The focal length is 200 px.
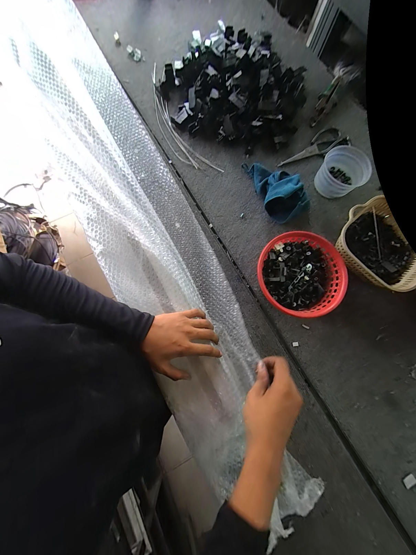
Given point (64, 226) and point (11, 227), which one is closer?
point (11, 227)

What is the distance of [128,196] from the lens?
467 millimetres

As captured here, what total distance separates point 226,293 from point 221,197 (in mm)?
273

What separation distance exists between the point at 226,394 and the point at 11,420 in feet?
1.112

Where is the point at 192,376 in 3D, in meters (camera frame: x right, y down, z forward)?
(-0.032, 0.208, 0.410)

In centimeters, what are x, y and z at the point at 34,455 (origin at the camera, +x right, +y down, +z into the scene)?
(-14.0, 14.4, 15.9)

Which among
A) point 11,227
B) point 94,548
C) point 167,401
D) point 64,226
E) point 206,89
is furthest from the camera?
point 64,226

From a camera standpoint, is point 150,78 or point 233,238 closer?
point 233,238

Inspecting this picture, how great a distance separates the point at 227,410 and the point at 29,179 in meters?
2.335

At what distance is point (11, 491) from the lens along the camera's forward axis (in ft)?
0.450

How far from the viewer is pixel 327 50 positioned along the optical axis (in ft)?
3.584

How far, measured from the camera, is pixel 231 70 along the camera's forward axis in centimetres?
56.0

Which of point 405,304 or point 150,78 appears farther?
point 150,78

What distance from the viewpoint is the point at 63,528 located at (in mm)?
149

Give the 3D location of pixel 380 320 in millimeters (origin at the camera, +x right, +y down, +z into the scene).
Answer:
(412, 102, 467)

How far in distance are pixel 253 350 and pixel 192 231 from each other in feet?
1.059

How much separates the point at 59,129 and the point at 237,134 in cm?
44.1

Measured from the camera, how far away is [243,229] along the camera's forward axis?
526 millimetres

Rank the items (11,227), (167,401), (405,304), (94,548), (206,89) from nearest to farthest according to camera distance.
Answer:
(94,548), (167,401), (405,304), (206,89), (11,227)

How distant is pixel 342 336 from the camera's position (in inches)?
18.39

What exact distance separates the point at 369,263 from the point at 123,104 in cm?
80.3

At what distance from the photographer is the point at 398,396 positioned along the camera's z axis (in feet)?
1.441

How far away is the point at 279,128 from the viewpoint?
558mm
